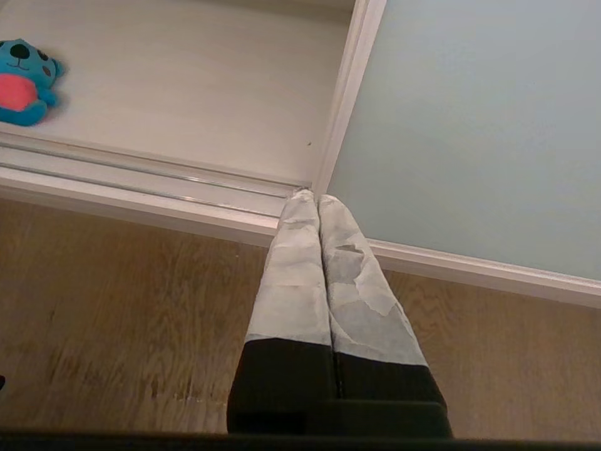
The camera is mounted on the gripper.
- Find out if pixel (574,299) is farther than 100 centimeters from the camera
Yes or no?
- No
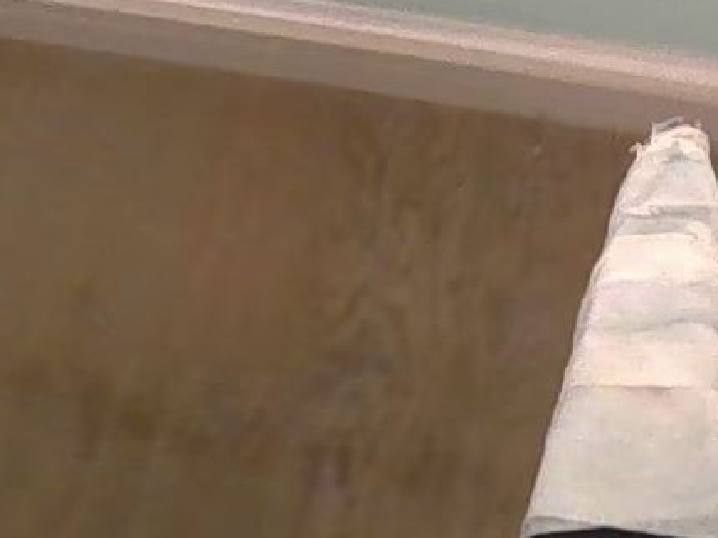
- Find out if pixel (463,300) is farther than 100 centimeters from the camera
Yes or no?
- No
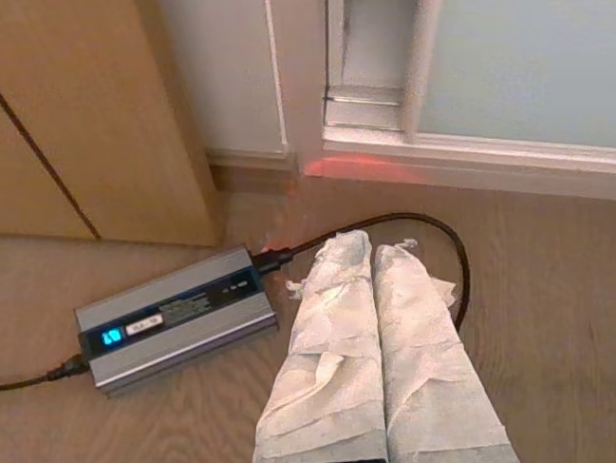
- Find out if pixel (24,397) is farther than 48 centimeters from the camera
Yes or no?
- Yes
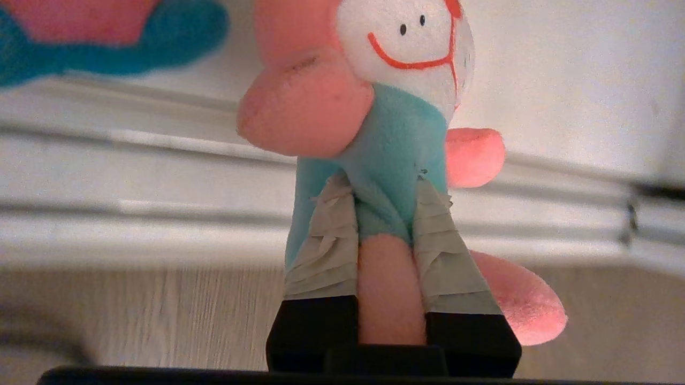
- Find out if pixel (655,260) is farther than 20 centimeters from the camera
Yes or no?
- Yes
